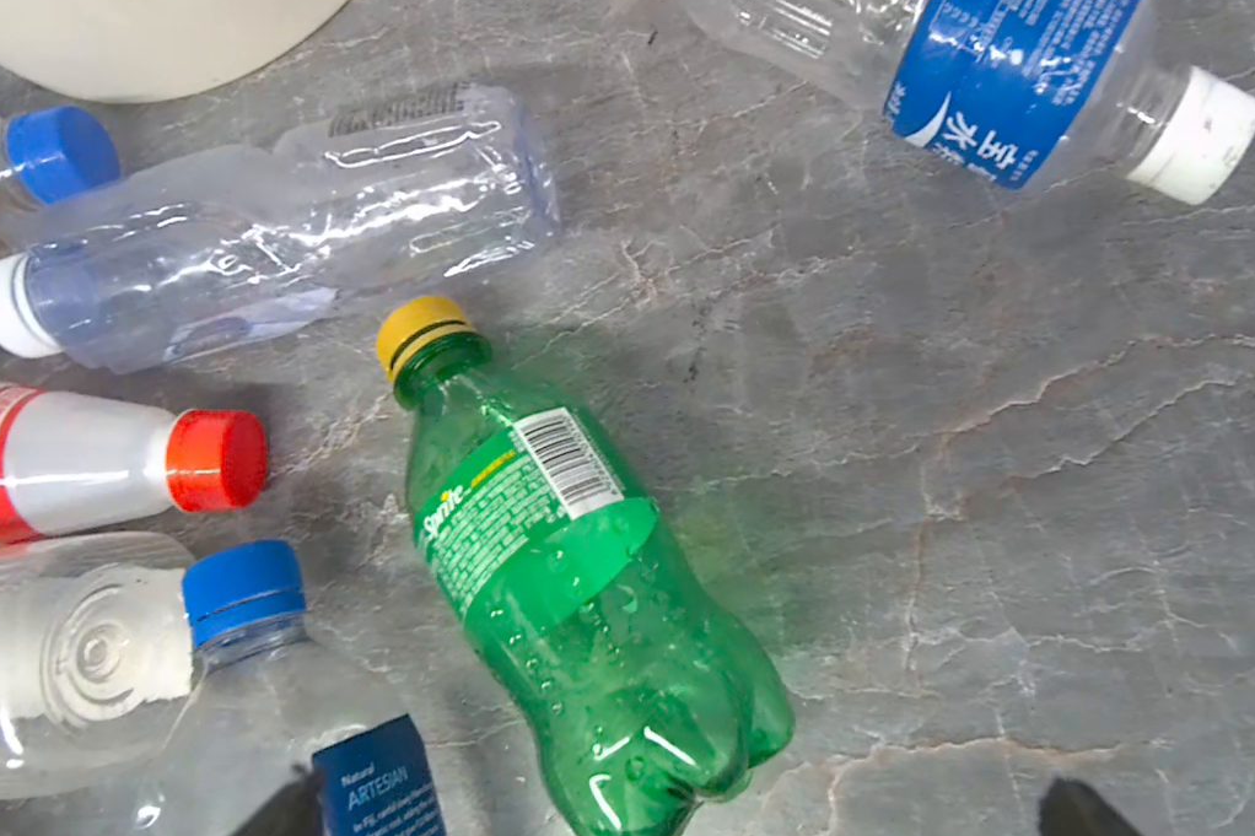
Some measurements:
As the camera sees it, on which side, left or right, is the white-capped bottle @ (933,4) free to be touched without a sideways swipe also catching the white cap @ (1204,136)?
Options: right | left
left
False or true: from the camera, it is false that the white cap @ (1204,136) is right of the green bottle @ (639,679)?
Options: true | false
false
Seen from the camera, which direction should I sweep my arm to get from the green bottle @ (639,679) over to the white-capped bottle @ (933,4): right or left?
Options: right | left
right
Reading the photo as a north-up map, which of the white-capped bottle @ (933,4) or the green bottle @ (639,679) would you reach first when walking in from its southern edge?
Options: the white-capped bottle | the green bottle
the green bottle
